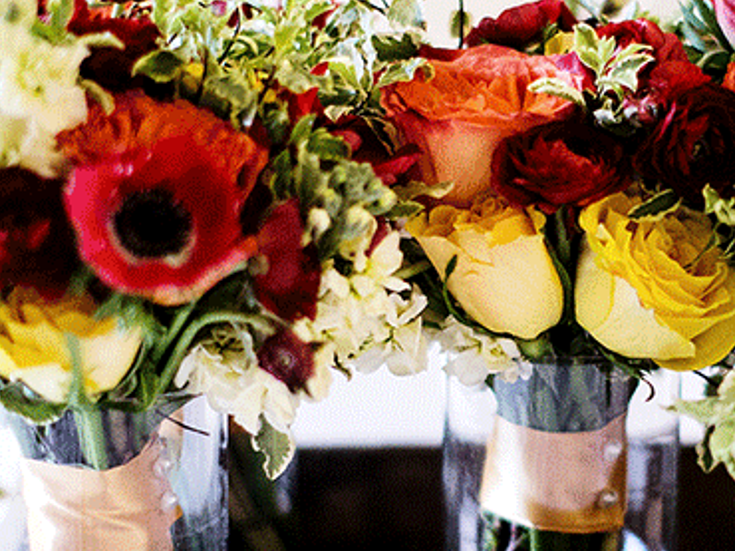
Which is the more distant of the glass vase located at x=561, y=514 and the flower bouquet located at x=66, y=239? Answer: The glass vase.
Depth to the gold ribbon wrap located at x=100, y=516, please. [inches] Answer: 31.8 inches.
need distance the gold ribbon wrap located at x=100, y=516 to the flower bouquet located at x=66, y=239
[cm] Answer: 13.5 centimetres.
